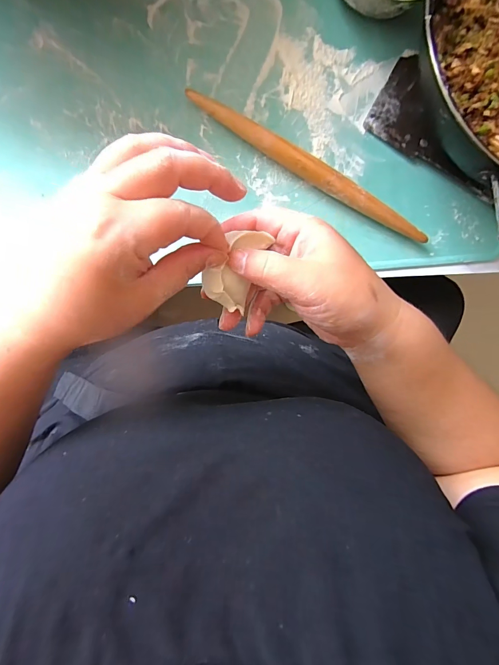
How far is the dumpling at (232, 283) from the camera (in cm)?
21.0
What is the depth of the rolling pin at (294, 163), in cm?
39.7
